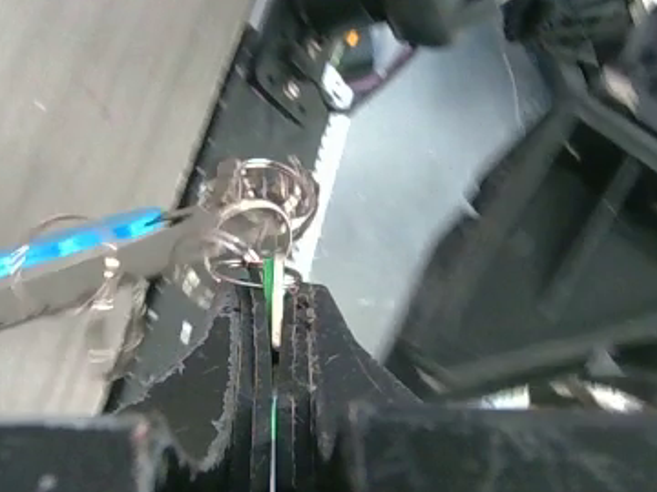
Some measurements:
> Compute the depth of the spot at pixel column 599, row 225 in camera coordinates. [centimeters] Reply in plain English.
From where the picture was taken, the spot at pixel column 599, row 225 is about 18.8 cm away.
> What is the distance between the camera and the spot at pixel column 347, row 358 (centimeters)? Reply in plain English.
The spot at pixel column 347, row 358 is at a depth of 9.9 cm.
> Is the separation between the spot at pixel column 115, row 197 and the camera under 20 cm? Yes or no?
no
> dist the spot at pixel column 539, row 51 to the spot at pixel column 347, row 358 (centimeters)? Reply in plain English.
Between the spot at pixel column 539, row 51 and the spot at pixel column 347, row 358, the distance is 87.6 cm.
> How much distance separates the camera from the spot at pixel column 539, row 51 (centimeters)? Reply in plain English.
The spot at pixel column 539, row 51 is at a depth of 89.4 cm.
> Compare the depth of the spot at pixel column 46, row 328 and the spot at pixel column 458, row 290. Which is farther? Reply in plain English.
Of the spot at pixel column 46, row 328 and the spot at pixel column 458, row 290, the more distant from the viewpoint is the spot at pixel column 46, row 328.
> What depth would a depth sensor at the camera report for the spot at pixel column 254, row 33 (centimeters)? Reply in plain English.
From the lens, the spot at pixel column 254, row 33 is about 50.8 cm away.
